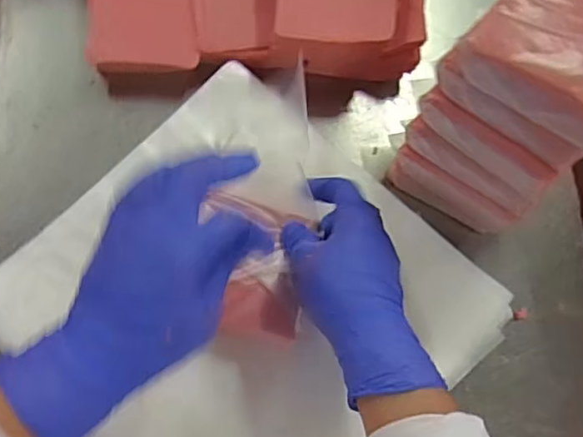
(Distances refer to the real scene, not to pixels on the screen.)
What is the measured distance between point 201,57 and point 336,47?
4.10 inches

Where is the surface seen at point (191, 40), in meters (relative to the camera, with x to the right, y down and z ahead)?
(-0.082, -0.142, 0.455)

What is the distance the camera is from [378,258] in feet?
1.193

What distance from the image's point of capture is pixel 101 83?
18.44 inches

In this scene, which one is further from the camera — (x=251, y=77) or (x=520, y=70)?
(x=251, y=77)

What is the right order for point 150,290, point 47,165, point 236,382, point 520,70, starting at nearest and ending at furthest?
point 150,290
point 520,70
point 236,382
point 47,165

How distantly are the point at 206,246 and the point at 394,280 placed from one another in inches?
5.32

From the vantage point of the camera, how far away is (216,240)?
0.281m

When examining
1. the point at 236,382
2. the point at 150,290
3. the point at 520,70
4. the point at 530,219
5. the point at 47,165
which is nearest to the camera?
the point at 150,290

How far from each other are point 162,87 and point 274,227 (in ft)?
0.549

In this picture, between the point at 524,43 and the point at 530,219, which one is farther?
the point at 530,219

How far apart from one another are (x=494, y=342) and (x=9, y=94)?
0.420 meters

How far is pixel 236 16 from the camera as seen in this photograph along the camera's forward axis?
18.27 inches

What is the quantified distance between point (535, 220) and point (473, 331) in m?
0.114

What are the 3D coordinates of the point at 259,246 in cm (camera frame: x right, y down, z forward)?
(-1.8, 1.5, 30.7)

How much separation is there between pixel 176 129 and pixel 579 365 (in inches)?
13.83

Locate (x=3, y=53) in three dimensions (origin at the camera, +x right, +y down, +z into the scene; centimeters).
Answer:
(-24.0, -13.9, 44.9)

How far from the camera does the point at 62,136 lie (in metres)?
0.450

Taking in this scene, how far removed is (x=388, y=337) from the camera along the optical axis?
323 millimetres

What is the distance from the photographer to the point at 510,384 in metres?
0.446

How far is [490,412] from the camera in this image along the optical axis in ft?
1.431

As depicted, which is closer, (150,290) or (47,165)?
(150,290)

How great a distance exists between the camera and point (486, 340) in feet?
1.414
